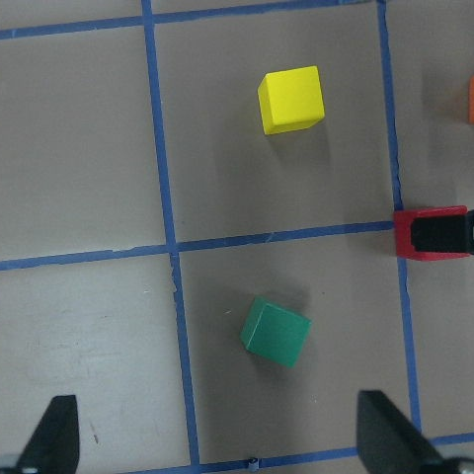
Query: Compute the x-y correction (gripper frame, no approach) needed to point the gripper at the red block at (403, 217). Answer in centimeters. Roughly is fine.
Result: You'd move 21 centimeters right and 4 centimeters up.
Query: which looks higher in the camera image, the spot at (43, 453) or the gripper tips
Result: In the camera image, the gripper tips appear higher than the spot at (43, 453).
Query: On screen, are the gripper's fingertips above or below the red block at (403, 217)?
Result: In the camera image, the gripper's fingertips are below the red block at (403, 217).
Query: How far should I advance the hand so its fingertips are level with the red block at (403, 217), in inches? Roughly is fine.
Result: Approximately 12 inches.
